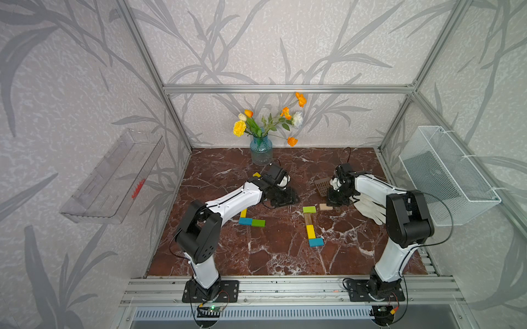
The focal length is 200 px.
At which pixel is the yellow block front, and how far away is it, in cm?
(310, 228), 90.0 cm
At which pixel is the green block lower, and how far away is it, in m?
(255, 223), 0.920 m
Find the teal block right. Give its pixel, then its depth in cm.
(312, 242), 86.9 cm
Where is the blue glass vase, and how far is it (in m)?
(261, 147), 1.070 m
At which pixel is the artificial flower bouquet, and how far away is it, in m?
(244, 124), 0.922 m
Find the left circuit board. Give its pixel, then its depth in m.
(213, 310), 0.715 m
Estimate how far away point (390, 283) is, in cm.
63.8
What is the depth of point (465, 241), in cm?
73.3
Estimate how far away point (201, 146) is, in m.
1.262
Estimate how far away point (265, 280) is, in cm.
78.6
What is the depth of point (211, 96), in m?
1.013
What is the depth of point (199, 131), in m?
1.179
